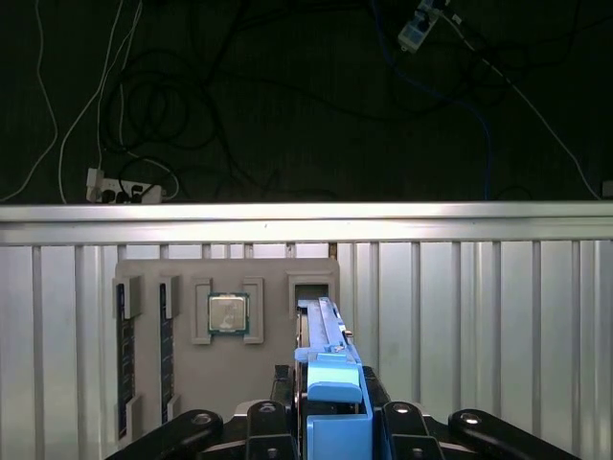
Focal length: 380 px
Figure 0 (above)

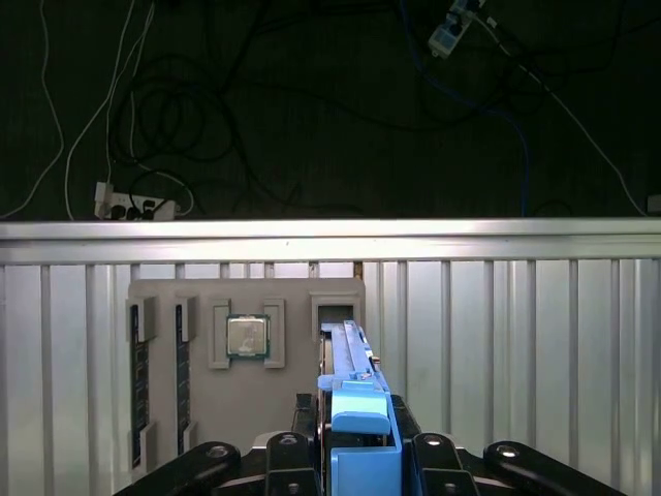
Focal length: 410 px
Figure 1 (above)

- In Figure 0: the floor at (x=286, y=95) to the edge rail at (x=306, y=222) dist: 91 centimetres
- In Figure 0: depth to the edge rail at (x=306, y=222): 36 centimetres
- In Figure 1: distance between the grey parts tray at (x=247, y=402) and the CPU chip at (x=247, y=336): 6 centimetres
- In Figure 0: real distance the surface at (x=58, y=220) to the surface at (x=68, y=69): 108 centimetres
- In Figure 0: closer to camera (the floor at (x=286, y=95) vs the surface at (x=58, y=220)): the surface at (x=58, y=220)
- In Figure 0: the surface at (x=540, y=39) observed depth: 118 centimetres
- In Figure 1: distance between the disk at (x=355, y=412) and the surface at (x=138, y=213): 119 centimetres
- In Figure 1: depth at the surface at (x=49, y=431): 36 centimetres
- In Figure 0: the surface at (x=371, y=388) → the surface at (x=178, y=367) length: 27 centimetres
